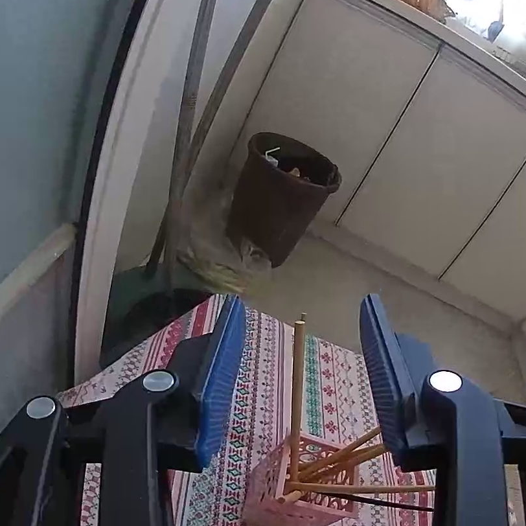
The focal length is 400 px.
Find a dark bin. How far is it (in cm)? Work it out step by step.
Position in the image: (276, 205)
Endpoints: (239, 177), (313, 218)
Span in the image = √((313 - 239)² + (218 - 177)²) = 85 px
Actual span ≈ 21.5 cm
Depth = focal length × actual span / span in the image = 400 × 21.5 / 85 = 101.2 cm
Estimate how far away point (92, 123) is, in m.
0.252
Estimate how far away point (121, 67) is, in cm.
22.4
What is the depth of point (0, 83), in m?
0.145
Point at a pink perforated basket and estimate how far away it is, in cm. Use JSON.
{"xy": [298, 517], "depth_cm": 28.0}
